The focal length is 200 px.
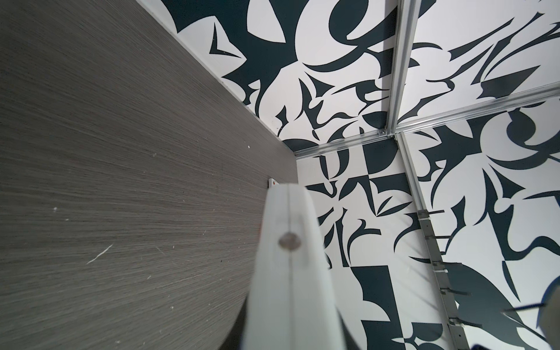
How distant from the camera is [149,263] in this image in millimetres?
244

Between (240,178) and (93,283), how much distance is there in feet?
0.961

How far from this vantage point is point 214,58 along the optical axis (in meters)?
0.440

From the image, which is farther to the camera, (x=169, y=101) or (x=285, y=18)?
(x=285, y=18)

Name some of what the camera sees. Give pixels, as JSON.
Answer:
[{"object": "remote", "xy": [288, 273]}]

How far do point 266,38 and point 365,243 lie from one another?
0.731 metres

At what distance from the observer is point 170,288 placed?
0.263m

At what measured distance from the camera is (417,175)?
2.493 feet

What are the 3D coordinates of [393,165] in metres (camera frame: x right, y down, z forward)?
(0.433, -0.007, 0.799)

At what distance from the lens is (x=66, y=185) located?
189 mm

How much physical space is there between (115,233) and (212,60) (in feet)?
1.220

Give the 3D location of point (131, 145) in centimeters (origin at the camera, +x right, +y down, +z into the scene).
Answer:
(-19.9, -2.7, 25.1)

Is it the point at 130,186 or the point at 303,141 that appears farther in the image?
the point at 303,141

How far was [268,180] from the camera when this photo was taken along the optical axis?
596 mm

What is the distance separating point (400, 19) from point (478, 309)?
80.8cm

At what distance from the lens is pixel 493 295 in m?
0.601

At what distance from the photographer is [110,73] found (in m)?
0.244

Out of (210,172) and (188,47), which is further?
(188,47)
